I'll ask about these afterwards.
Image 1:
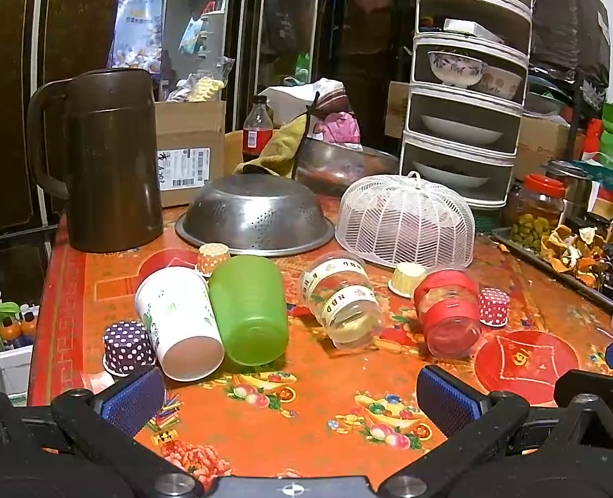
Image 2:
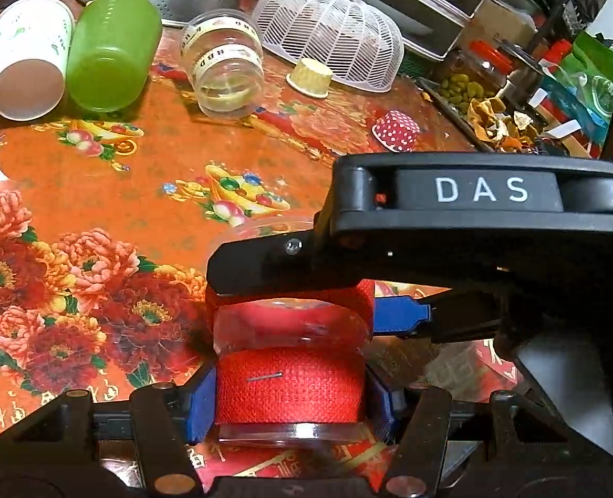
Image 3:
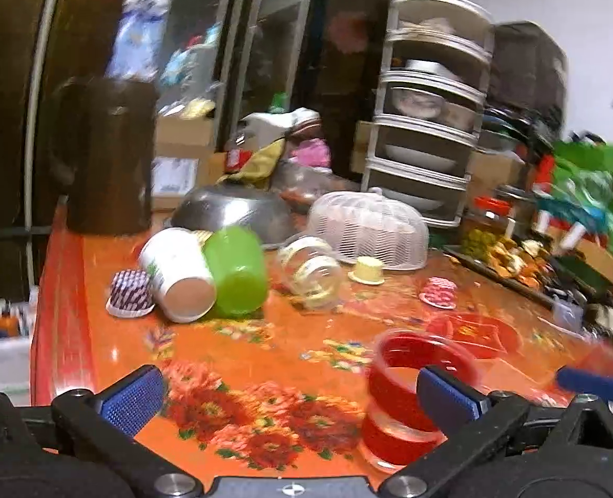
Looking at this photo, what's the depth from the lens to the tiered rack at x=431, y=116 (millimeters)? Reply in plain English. The tiered rack at x=431, y=116 has a depth from the camera of 734 mm.
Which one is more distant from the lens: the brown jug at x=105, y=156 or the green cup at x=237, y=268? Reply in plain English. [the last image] Depth comparison of the brown jug at x=105, y=156 and the green cup at x=237, y=268: the farther is the brown jug.
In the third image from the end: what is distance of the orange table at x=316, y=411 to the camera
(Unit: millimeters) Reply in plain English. Looking through the camera, the orange table at x=316, y=411 is about 282 mm away.
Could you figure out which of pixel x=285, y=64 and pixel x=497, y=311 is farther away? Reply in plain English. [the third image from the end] Measured from the camera, the farther of pixel x=285, y=64 and pixel x=497, y=311 is pixel x=285, y=64.
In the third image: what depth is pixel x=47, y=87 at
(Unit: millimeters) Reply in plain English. By my estimate, pixel x=47, y=87 is 875 mm from the camera.
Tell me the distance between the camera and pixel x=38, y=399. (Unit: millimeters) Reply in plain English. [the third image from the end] Looking through the camera, pixel x=38, y=399 is about 244 mm away.
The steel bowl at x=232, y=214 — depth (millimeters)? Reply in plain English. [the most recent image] Measured from the camera, the steel bowl at x=232, y=214 is 615 mm away.
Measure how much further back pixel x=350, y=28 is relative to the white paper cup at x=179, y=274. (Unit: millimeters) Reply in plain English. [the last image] Pixel x=350, y=28 is farther from the camera than the white paper cup at x=179, y=274 by 1052 mm.
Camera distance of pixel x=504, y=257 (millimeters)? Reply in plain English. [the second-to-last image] Seen from the camera, pixel x=504, y=257 lies at a depth of 82 mm.
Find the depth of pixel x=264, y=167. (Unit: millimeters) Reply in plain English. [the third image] The distance from the camera to pixel x=264, y=167 is 830 mm.
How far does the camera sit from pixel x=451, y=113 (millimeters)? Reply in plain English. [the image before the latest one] The distance between the lens and pixel x=451, y=113 is 563 mm.
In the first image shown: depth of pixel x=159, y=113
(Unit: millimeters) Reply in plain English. The camera sees pixel x=159, y=113 at a depth of 603 mm.
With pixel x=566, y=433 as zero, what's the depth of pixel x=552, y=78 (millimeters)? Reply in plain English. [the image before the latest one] Relative to pixel x=566, y=433, pixel x=552, y=78 is further back by 747 mm.
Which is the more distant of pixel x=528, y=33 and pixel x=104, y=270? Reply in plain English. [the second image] Of the two, pixel x=528, y=33 and pixel x=104, y=270, the farther is pixel x=528, y=33.
